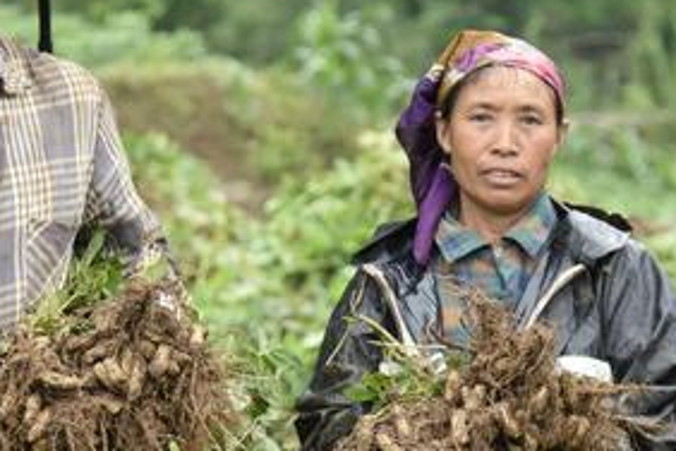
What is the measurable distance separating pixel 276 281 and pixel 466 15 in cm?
2091

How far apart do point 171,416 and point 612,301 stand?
78cm

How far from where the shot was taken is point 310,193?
7.92 metres

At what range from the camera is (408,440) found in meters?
2.94

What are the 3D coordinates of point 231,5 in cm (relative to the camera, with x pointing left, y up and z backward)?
(129, 267, -2505)

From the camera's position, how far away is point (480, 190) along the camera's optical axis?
3.36 meters

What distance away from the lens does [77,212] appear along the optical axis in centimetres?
335

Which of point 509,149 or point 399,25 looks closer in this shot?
point 509,149

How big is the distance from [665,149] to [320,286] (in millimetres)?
10058

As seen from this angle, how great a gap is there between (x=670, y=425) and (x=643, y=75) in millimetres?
18028

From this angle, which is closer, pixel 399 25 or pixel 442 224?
pixel 442 224

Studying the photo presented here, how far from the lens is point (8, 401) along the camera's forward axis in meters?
2.93

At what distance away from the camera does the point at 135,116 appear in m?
10.8

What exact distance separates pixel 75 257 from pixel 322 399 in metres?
0.48

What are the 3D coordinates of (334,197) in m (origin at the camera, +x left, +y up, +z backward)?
(0.01, 0.11, -7.84)

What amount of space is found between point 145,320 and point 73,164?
449mm

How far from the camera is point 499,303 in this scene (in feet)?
10.0

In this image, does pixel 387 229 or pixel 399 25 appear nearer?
pixel 387 229

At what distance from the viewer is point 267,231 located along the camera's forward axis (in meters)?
7.89

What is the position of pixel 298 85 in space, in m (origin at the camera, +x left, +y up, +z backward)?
(0.22, 0.78, -11.39)

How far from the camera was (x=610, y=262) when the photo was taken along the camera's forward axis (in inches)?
133
